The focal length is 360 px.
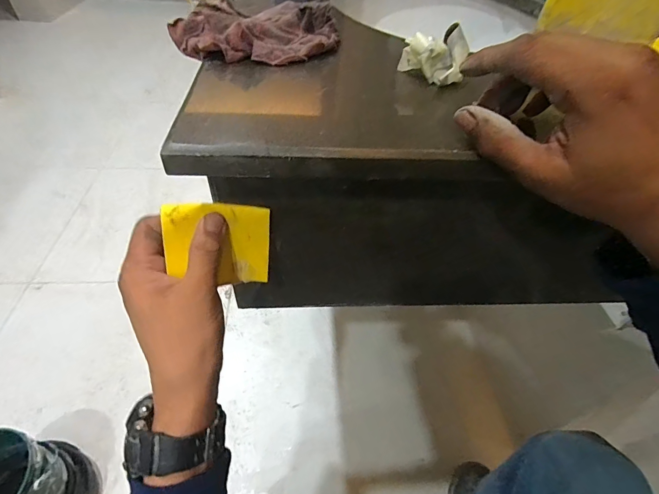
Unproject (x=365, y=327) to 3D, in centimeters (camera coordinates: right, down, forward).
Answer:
(10.8, 24.0, 106.9)

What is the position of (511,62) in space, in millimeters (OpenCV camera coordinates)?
(100, -101, 196)

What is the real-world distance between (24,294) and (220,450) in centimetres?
118.0

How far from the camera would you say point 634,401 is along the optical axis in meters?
0.70

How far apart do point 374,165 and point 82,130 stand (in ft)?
6.65

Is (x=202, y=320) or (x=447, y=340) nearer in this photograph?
(x=202, y=320)

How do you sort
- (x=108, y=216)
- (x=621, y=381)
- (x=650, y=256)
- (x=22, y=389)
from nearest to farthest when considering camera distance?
1. (x=650, y=256)
2. (x=621, y=381)
3. (x=22, y=389)
4. (x=108, y=216)

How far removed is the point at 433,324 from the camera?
103.3 centimetres

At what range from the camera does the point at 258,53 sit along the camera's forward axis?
0.30 metres

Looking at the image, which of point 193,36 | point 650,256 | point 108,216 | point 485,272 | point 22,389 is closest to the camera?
point 650,256

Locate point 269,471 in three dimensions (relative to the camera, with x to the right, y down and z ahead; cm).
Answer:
(-13.5, 50.1, 79.8)

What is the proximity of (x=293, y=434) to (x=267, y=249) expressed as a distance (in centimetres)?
72.5

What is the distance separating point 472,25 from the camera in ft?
2.21

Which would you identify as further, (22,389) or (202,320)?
(22,389)

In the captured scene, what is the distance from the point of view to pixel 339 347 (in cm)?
101.2

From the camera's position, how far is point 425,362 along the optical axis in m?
1.03

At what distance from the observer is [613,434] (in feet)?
2.47

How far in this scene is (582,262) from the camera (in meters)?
0.29

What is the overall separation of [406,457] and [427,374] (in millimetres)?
248

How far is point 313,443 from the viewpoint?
0.84 metres

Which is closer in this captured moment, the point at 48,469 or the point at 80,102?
the point at 48,469

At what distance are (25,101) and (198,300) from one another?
2.36 metres

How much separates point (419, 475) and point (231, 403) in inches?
18.61
